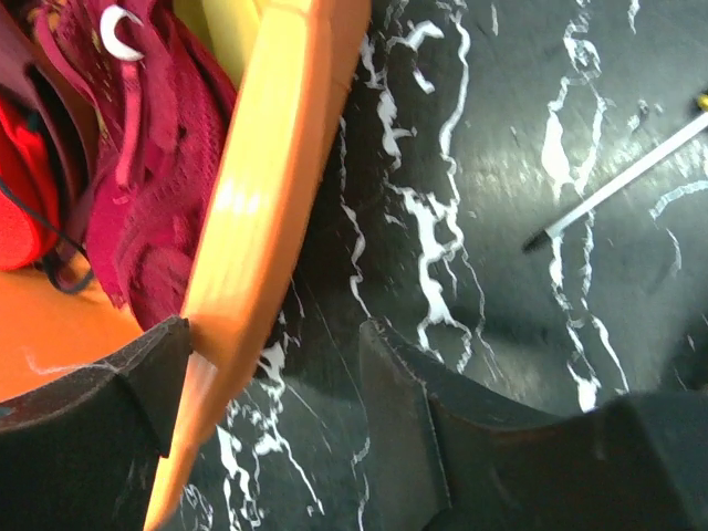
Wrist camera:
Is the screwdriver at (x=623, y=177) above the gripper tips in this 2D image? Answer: Yes.
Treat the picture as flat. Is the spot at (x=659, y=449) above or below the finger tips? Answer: Below.
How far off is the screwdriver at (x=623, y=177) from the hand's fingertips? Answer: 0.145 m.
